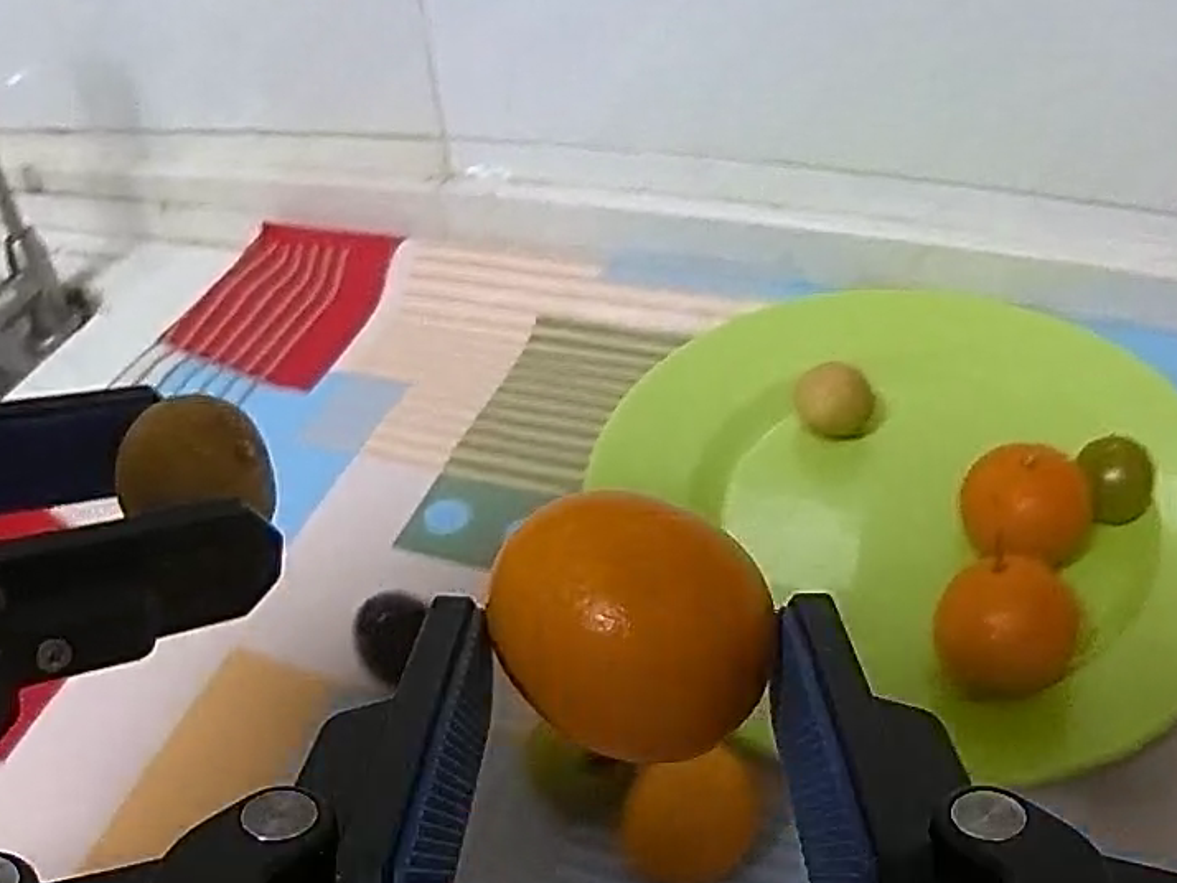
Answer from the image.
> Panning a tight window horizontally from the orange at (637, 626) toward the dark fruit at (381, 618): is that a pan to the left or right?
left
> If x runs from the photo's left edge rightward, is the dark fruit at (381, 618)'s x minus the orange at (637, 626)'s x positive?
no
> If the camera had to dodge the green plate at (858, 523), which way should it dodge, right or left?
left
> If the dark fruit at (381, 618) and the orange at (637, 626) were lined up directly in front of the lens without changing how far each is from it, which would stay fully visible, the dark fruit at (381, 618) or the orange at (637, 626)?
the orange
